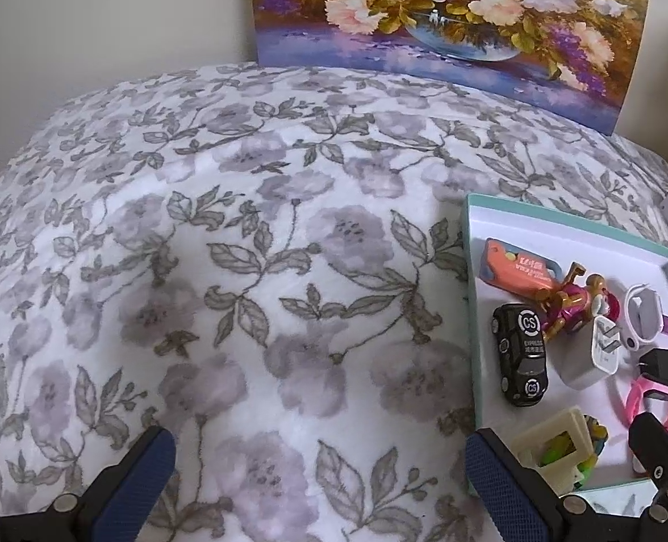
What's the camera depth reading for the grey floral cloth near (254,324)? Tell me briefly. Roughly 24.2 centimetres from the viewpoint.
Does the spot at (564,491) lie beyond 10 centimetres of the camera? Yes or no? yes
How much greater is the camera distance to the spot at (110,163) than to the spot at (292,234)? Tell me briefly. Looks like 8.4 centimetres.
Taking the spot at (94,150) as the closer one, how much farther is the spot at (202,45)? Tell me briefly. Roughly 10.1 centimetres.
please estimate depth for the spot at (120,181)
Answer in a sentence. The spot at (120,181) sits about 34.6 centimetres away.
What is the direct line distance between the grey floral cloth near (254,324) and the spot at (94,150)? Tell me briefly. Somewhere around 39.8 centimetres.
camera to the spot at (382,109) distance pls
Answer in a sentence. The depth is 39.6 centimetres.
